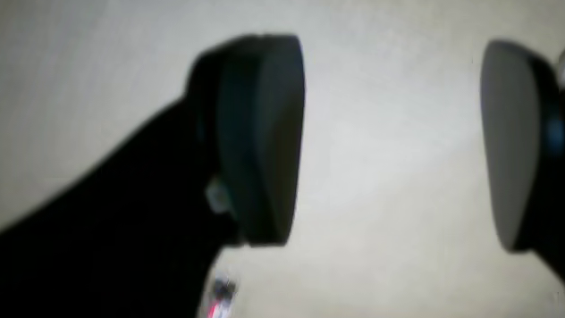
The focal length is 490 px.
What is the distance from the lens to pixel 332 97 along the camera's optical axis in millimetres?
882

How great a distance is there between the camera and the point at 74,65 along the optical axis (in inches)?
38.17

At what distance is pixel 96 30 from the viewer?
2.986 feet

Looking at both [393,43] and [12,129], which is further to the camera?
[12,129]

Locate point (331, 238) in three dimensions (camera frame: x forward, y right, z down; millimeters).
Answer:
(1121, 113, 175)

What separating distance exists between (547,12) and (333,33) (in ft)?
1.148

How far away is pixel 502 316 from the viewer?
1131 millimetres

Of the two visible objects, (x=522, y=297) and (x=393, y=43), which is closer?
(x=393, y=43)

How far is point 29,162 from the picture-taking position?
3.774 feet

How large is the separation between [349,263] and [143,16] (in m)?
0.684

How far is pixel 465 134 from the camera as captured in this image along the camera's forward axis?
2.871 feet

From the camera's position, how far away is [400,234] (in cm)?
107.1

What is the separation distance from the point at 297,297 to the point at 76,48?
29.08 inches

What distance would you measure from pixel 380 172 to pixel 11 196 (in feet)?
2.676

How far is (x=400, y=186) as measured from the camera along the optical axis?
98.4cm

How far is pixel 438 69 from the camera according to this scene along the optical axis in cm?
80.0

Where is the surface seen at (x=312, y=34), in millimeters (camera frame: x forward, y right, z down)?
(811, 50, -208)

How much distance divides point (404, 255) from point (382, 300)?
0.157m

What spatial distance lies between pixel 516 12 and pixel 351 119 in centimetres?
35.0

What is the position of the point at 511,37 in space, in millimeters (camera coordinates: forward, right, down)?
(731, 372, -197)
